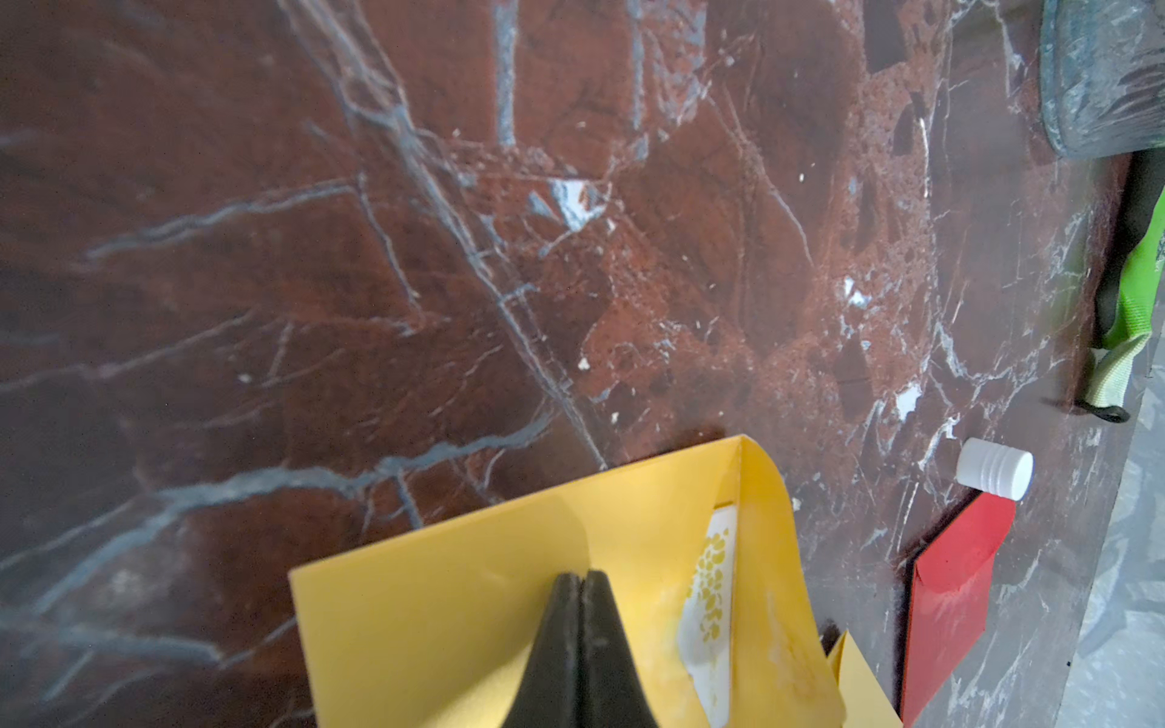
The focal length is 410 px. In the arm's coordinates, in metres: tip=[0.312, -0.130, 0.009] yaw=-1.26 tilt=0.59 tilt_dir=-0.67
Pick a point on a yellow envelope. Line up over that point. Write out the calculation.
Yellow envelope: at (474, 599)
Spot straight below the gripper: (570, 581)
Error right in the image ≈ -0.024 m
Error up in the image ≈ 0.007 m (as if seen from straight overhead; perspective puts the point's pixel below the landing spot)
Image right, in the arm's axes = (cos(yaw), sin(yaw)) = (cos(-1.26), sin(-1.26)) = (0.306, -0.952)
Image up, in the arm's axes = (-sin(yaw), cos(yaw)) = (0.952, 0.306)
Move = error right * image right + error up * image up = -0.024 * (0.306, -0.952) + 0.007 * (0.952, 0.306) = (-0.001, 0.025) m
Goal = tip + move = (0.312, -0.130) + (-0.001, 0.025) = (0.311, -0.105) m
Length of the move = sqrt((-0.001)^2 + 0.025^2) = 0.025 m
Lined up already (within 0.02 m)? 0.025 >= 0.02, so no
